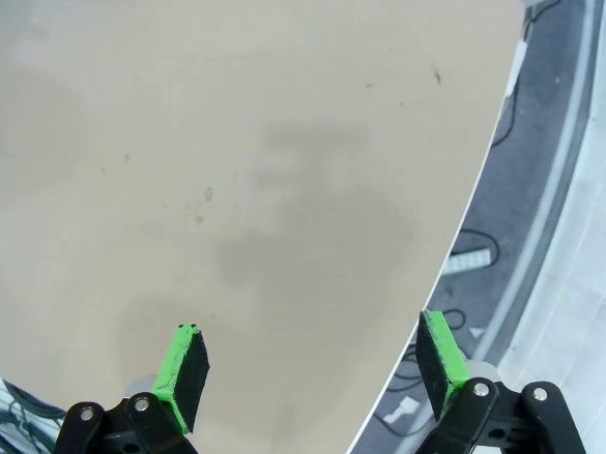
What's the distance from my viewpoint to the surface at <412, 112>? Round it.
Answer: ~31 centimetres
So how far away from us is the surface at <111, 329> in this picture? Round it.
Answer: ~32 centimetres
How far away from the viewer does the surface at <34, 7> sit? Round it.
Answer: ~26 centimetres
Is the surface at <58, 8> in excess of 20 centimetres from the lens? Reply YES or NO.
Answer: YES
Give me the depth of the surface at <312, 214>. Round it.
Answer: ~32 centimetres
